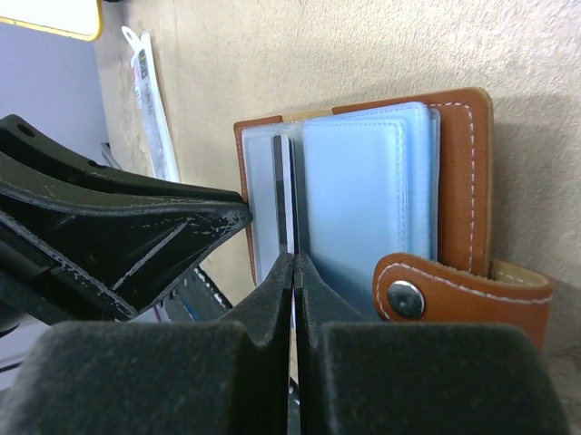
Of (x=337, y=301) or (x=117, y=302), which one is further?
(x=117, y=302)

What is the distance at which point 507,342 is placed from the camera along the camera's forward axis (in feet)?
0.11

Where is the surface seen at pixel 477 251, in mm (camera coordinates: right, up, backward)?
(44, -7, -87)

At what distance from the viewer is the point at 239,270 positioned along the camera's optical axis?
0.849 ft

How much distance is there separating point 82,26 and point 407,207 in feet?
1.35

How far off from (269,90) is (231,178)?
0.245ft

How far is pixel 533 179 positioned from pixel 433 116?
0.03m

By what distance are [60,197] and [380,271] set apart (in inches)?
5.18

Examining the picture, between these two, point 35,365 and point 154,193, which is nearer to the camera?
point 35,365

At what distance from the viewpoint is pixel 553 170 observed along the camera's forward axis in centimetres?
8.6

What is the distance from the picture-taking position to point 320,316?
0.08 m

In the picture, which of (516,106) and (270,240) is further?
(270,240)

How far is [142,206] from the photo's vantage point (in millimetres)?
168

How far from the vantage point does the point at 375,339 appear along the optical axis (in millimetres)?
33

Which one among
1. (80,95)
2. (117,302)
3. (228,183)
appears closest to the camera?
(117,302)

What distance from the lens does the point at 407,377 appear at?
3.1 centimetres

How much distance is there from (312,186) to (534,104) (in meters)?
0.07

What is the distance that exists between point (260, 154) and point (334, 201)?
0.06 metres

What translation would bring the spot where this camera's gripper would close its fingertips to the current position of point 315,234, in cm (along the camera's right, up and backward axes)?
(0.9, 1.1, 0.9)

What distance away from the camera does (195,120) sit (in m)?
0.27

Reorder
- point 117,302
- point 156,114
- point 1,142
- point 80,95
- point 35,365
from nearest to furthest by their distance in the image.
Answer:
point 35,365
point 1,142
point 117,302
point 156,114
point 80,95

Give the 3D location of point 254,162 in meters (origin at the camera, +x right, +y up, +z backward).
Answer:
(-0.021, 0.029, -0.176)

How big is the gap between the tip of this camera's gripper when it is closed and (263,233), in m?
0.04

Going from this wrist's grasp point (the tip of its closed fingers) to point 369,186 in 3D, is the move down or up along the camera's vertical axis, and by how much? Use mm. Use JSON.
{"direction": "up", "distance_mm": 27}

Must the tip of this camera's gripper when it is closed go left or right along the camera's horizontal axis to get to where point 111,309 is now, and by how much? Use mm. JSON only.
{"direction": "left", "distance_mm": 91}

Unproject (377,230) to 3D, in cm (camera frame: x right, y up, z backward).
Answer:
(2.5, -0.3, -11.0)

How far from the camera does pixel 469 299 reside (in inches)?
3.17
